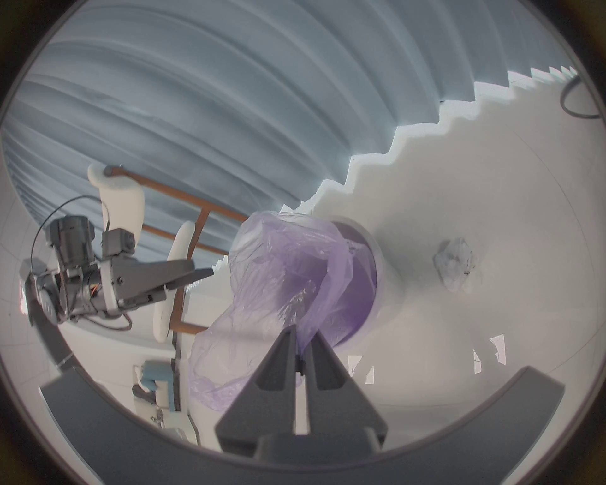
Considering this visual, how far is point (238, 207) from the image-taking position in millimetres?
748

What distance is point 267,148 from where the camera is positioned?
51.3cm

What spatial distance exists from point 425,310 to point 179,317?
0.561 meters

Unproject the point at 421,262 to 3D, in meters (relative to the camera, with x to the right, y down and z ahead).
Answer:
(0.284, 0.047, 0.335)

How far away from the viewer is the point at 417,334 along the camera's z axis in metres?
0.285

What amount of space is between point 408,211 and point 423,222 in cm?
5.3

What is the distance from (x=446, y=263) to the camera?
10.43 inches

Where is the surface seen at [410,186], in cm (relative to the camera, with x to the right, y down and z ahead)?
(31.3, -16.1, 40.4)

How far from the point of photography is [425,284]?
313mm

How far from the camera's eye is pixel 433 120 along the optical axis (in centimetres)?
36.3

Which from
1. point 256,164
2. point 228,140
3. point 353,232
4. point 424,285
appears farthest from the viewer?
point 256,164

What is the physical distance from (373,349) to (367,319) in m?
0.255

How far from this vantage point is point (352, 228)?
0.238 m

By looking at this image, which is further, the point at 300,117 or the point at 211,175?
the point at 211,175

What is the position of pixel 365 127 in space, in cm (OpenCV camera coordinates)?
(20.2, -37.0, 43.9)

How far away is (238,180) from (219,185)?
3.29 inches

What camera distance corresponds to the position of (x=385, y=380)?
28.4cm

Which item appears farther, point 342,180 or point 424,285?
point 342,180

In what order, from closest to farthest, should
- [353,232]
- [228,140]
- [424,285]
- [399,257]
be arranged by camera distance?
[353,232] < [424,285] < [399,257] < [228,140]

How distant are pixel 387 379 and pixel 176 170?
96.2 cm

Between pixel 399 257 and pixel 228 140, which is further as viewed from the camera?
pixel 228 140

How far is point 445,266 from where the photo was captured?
270mm

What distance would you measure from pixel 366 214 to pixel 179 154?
0.716m
